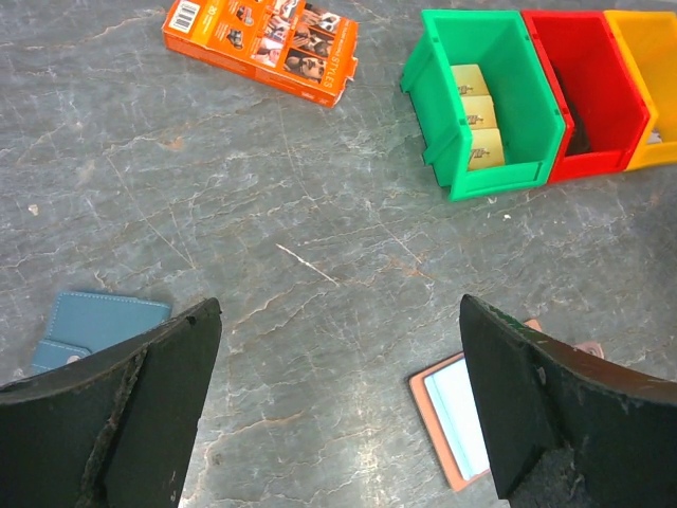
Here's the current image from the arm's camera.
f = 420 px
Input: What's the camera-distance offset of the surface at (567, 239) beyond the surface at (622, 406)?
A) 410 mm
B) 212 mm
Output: A
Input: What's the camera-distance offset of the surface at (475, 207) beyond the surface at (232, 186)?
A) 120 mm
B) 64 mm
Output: B
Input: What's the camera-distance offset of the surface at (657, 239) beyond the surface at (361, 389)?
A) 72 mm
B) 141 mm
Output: B
